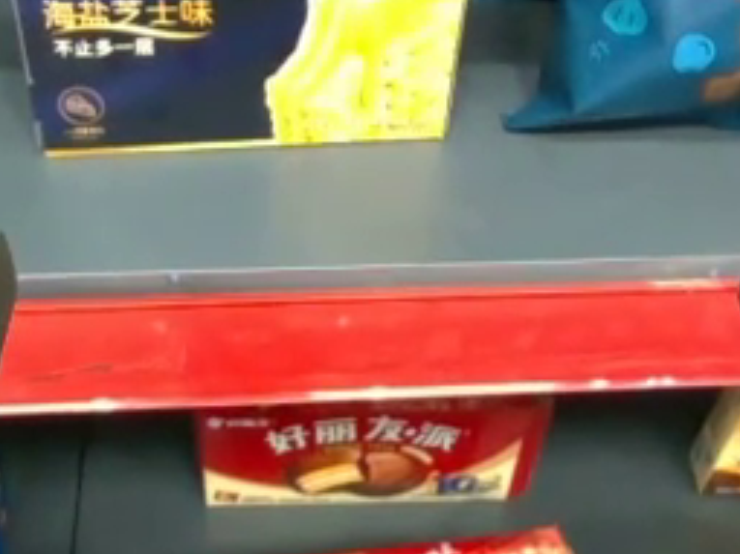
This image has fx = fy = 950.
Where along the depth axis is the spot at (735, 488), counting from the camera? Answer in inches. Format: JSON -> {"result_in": 31.0}
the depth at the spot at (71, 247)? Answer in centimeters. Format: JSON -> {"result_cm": 33.1}
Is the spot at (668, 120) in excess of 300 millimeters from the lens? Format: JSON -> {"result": true}
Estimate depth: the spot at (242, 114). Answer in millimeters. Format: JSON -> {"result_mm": 373}
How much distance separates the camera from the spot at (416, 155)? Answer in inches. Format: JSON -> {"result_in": 15.4}
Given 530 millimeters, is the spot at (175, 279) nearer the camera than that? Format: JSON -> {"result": true}
